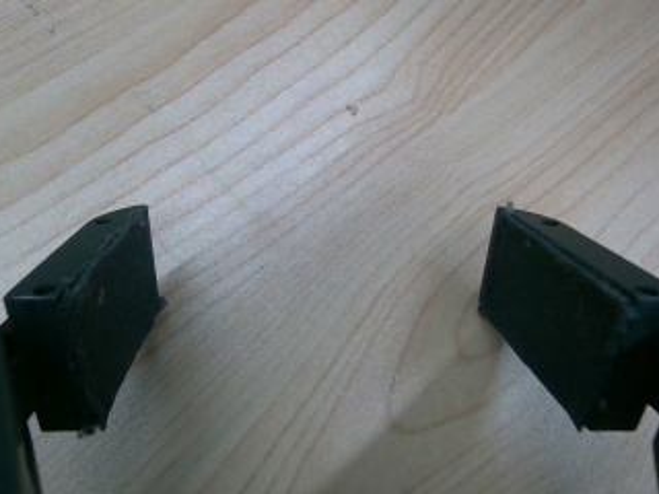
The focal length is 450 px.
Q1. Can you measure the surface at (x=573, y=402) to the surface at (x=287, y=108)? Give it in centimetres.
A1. ~9.9 centimetres

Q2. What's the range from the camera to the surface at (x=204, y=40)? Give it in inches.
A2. ~5.4 inches

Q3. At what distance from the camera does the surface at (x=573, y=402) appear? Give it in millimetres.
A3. ~78 millimetres

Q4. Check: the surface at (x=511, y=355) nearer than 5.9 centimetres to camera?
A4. no

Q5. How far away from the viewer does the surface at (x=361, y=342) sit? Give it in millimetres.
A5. ~104 millimetres

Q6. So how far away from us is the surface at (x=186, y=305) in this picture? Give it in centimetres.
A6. ~10.4 centimetres

